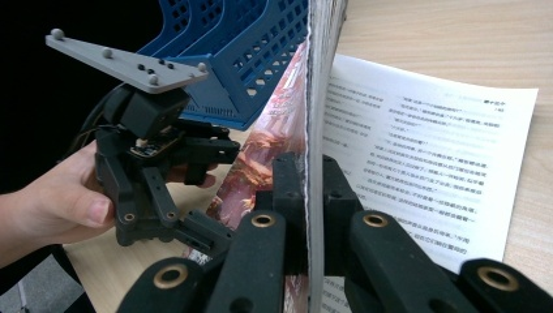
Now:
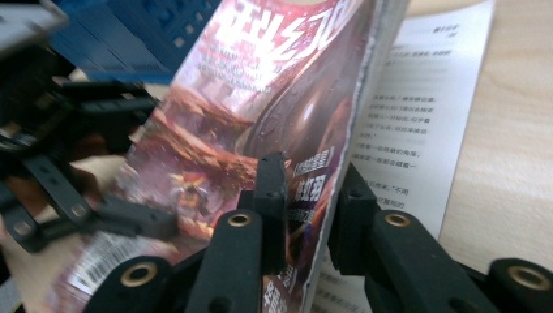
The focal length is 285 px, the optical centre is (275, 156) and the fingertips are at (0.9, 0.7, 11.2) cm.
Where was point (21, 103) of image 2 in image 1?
[159, 127]
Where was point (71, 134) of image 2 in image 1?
[173, 157]
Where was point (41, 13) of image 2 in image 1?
[195, 69]
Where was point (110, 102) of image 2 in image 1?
[203, 139]
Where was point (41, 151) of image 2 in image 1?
[155, 165]
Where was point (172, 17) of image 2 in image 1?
[250, 73]
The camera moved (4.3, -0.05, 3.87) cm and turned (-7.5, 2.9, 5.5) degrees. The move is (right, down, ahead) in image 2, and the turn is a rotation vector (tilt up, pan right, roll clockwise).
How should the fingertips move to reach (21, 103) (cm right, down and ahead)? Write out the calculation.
Same point in image 1: (159, 127)
Lens distortion: small
Corrected for the turn = (159, 127) rotated by (7.5, -2.9, -5.5) degrees = (135, 100)
Parallax in x = 135 - 21 = 114 px
Pixels from centre = 135 - 275 = -140 px
Depth = (focal length * move right - pixels from centre * move ahead) / parallax = (285 * 4.3 - (-140) * 3.87) / 114 = (1225.5 - (-541.8)) / 114 = 1767.3 / 114 = 15.5 cm
Right of the camera ~ -14.0 cm
Down from the camera ~ -2.9 cm
Offset = (right, down, depth) - fingertips = (-14.0, -2.9, 15.5) - (0.9, 0.7, 11.2) = (-14.9, -3.6, 4.3) cm
If I closed now, would that point be between the fingertips? no
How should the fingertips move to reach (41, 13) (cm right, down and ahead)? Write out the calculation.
Same point in image 1: (195, 69)
Lens distortion: small
Corrected for the turn = (195, 69) rotated by (7.5, -2.9, -5.5) degrees = (164, 34)
Parallax in x = 164 - 41 = 123 px
Pixels from centre = 164 - 275 = -111 px
Depth = (focal length * move right - pixels from centre * move ahead) / parallax = (285 * 4.3 - (-111) * 3.87) / 123 = (1225.5 - (-429.57)) / 123 = 1655.07 / 123 = 13.5 cm
Right of the camera = (x - centre x) * depth / focal length = (41 - 275) * 13.5 / 285 = -11.1 cm
Down from the camera = (y - centre y) * depth / focal length = (13 - 156) * 13.5 / 285 = -6.8 cm
Offset = (right, down, depth) - fingertips = (-11.1, -6.8, 13.5) - (0.9, 0.7, 11.2) = (-12.0, -7.5, 2.3) cm
If I closed now, would that point be between the fingertips? no
